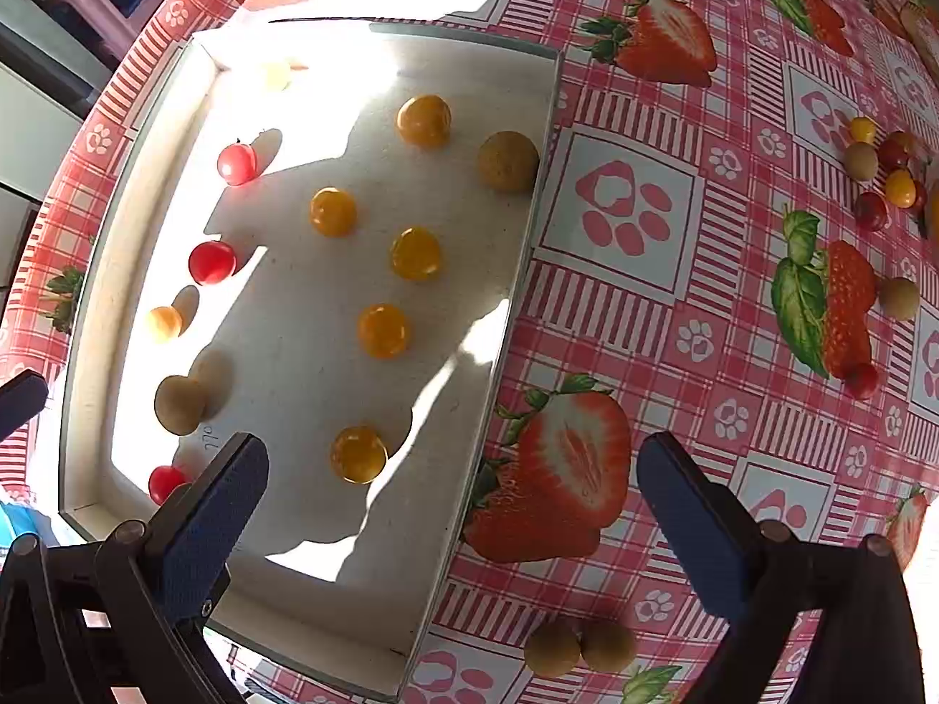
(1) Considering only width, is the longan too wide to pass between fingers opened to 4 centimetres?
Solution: No.
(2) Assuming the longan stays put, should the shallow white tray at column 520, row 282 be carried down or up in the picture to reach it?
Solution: Up.
